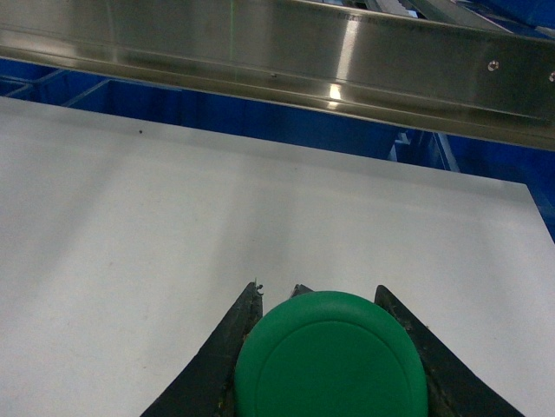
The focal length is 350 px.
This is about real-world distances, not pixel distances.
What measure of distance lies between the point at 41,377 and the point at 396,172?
1.332 feet

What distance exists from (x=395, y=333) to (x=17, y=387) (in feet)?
0.940

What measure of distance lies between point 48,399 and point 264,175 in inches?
11.08

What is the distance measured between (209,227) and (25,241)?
0.168 meters

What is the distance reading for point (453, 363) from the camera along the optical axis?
0.070 metres

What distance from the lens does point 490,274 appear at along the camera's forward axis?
0.351 meters

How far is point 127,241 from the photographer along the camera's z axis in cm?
33.1

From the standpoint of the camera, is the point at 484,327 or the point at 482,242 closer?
the point at 484,327

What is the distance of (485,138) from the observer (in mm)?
374

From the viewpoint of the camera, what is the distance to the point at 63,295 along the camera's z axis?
0.949ft

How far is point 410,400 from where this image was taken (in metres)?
0.065

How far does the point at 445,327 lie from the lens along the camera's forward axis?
0.307m

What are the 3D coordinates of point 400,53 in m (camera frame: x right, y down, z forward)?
(0.109, -0.152, 0.326)

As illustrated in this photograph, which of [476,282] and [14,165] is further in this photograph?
[14,165]

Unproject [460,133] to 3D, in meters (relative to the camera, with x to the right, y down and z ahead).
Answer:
(0.189, -0.087, 0.371)

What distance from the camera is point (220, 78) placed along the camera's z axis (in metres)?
0.364

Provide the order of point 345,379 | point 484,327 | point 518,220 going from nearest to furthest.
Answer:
point 345,379
point 484,327
point 518,220
